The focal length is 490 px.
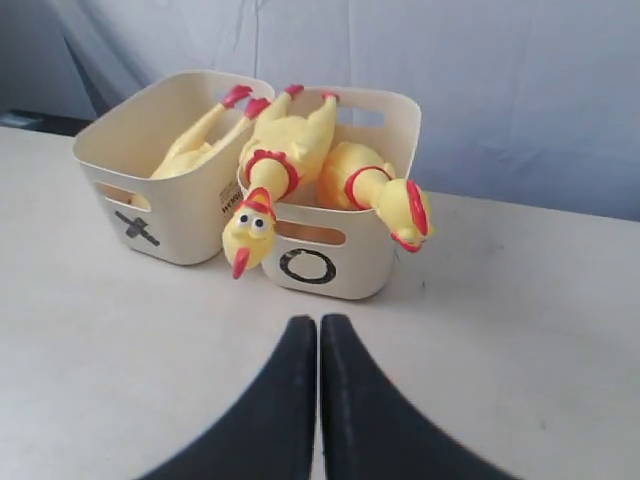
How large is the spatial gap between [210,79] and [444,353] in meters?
0.49

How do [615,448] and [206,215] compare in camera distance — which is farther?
[206,215]

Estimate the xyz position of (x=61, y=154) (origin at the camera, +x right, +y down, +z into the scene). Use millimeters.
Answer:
(-429, -108, 831)

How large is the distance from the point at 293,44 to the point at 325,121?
0.29 metres

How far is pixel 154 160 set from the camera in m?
0.70

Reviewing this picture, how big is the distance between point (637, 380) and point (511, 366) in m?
0.12

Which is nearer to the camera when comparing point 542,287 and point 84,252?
point 542,287

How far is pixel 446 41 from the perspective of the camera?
696 mm

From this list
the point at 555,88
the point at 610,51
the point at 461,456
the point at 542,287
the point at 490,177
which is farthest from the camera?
the point at 490,177

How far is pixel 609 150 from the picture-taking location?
711 mm

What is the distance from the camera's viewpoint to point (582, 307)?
21.56 inches

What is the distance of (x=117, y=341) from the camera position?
1.778ft

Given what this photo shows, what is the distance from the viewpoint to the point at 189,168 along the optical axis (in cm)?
59.6

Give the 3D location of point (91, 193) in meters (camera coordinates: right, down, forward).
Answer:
(-0.341, -0.039, 0.745)

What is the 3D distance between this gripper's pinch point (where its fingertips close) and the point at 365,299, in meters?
0.46

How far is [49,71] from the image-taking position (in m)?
1.21

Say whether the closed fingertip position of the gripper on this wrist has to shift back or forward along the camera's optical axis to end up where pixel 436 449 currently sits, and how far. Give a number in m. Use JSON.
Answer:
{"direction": "back", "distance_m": 0.056}

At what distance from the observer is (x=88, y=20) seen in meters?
1.01

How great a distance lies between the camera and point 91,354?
1.738 feet

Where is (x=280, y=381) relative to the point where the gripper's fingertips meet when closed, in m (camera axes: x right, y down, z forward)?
(-0.006, -0.004, -0.035)

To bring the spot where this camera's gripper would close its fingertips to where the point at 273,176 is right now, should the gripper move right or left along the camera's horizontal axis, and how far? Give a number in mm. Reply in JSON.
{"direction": "left", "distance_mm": 42}

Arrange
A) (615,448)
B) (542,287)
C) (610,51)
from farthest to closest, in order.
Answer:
1. (610,51)
2. (542,287)
3. (615,448)

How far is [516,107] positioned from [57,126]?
1.16m

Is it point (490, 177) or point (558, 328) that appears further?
point (490, 177)

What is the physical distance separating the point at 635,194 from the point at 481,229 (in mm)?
275

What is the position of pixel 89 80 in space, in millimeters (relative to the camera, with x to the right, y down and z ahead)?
(-546, -331, 1185)

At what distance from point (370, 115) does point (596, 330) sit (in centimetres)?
43.9
